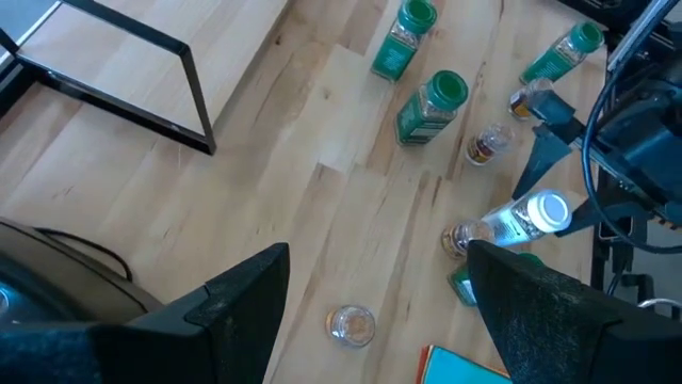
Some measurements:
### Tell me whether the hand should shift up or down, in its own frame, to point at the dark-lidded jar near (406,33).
up

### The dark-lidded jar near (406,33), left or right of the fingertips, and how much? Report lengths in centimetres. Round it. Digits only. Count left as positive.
-6

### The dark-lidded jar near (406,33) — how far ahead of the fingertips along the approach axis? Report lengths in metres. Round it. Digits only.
0.35

